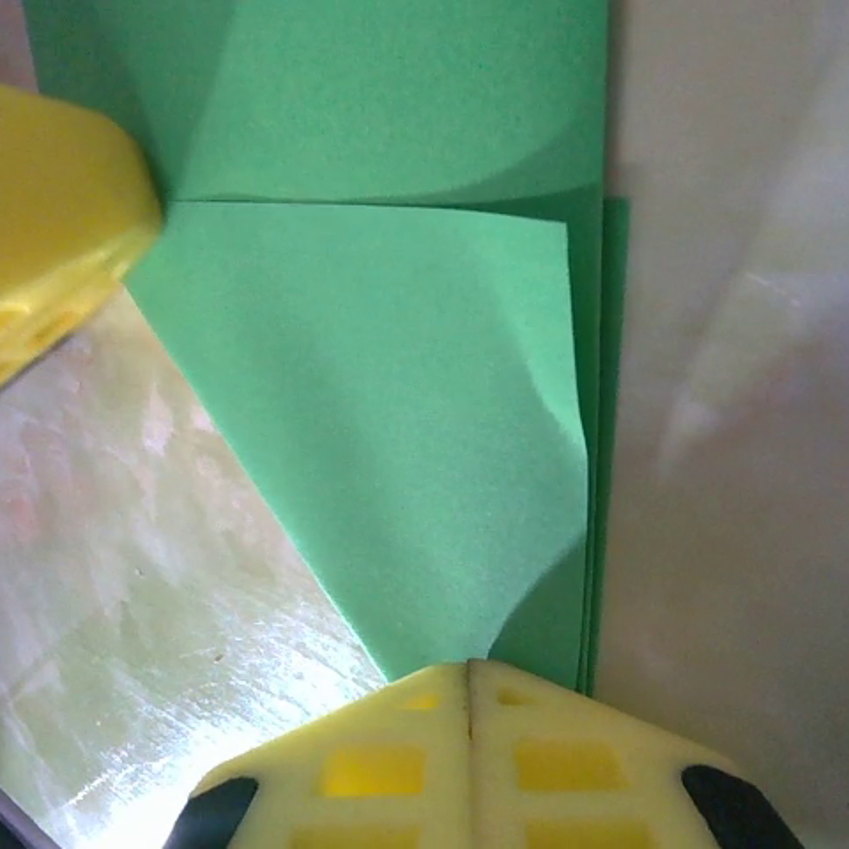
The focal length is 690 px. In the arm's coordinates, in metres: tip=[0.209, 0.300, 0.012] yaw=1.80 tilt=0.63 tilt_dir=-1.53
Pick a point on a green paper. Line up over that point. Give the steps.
Green paper: at (374, 352)
Where the gripper would land: (478, 685)
Offset right in the image ≈ -0.013 m
Offset up in the image ≈ 0.045 m
Image right, in the arm's axes = (cos(yaw), sin(yaw)) = (cos(1.80), sin(1.80)) = (-0.227, 0.974)
Image up, in the arm's axes = (-sin(yaw), cos(yaw)) = (-0.974, -0.227)
Move = offset right * image right + offset up * image up = -0.013 * (-0.227, 0.974) + 0.045 * (-0.974, -0.227) = (-0.041, -0.023) m
Goal = tip + move = (0.209, 0.300) + (-0.041, -0.023) = (0.168, 0.277) m
Length of the move = sqrt((-0.041)^2 + (-0.023)^2) = 0.047 m
Lined up before moving (within 0.02 m)? 0.047 >= 0.02, so no
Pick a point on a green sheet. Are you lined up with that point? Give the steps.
Green sheet: at (464, 105)
Where the gripper would land: (478, 685)
Offset right in the image ≈ 0.002 m
Offset up in the image ≈ 0.073 m
Image right, in the arm's axes = (cos(yaw), sin(yaw)) = (cos(1.80), sin(1.80)) = (-0.227, 0.974)
Image up, in the arm's axes = (-sin(yaw), cos(yaw)) = (-0.974, -0.227)
Move = offset right * image right + offset up * image up = 0.002 * (-0.227, 0.974) + 0.073 * (-0.974, -0.227) = (-0.072, -0.015) m
Goal = tip + move = (0.209, 0.300) + (-0.072, -0.015) = (0.137, 0.285) m
Length of the move = sqrt((-0.072)^2 + (-0.015)^2) = 0.074 m
Lined up (within 0.02 m)? 0.074 >= 0.02, so no
